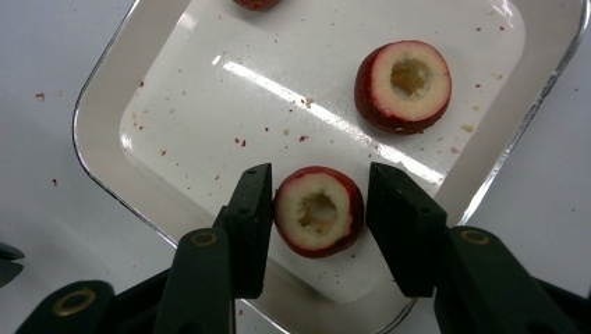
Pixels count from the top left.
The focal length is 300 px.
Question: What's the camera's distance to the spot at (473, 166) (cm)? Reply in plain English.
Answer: I'd estimate 9.8 cm.

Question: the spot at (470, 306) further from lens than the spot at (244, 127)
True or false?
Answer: false

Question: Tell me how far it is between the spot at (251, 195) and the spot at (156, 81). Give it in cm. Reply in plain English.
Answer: 9.4 cm

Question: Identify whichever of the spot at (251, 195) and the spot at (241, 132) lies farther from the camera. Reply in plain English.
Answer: The spot at (241, 132), it's more distant.

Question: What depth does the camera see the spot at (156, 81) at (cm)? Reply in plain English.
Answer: Its depth is about 13.9 cm.

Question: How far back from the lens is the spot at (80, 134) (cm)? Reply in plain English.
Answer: Around 12.7 cm.

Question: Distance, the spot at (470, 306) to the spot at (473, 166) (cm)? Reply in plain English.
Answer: Straight line: 5.9 cm.

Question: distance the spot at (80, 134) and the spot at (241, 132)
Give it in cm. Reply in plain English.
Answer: Roughly 6.9 cm.

